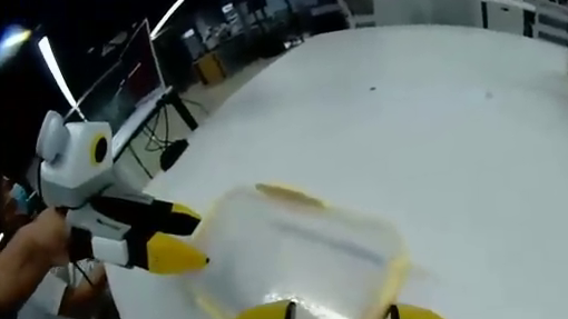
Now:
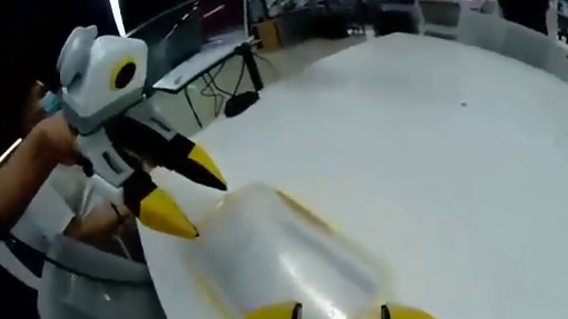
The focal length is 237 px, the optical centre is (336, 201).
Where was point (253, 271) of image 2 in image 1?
[190, 315]
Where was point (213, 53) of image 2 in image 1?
[143, 110]
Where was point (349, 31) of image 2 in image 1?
[286, 45]
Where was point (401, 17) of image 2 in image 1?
[334, 16]
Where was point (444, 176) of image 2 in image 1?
[349, 176]
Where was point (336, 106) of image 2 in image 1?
[250, 132]
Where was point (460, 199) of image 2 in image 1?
[367, 197]
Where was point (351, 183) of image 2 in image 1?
[258, 212]
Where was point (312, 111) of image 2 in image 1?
[229, 145]
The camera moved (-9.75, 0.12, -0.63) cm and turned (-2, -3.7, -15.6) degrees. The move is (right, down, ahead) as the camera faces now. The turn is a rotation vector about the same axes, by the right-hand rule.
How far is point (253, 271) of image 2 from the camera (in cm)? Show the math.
Same point in image 1: (190, 315)
Lens distortion: too large to triangulate
Depth ~ 24.0 cm
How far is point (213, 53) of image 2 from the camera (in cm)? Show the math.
Same point in image 1: (143, 110)
Lens distortion: too large to triangulate
Depth ~ 52.0 cm
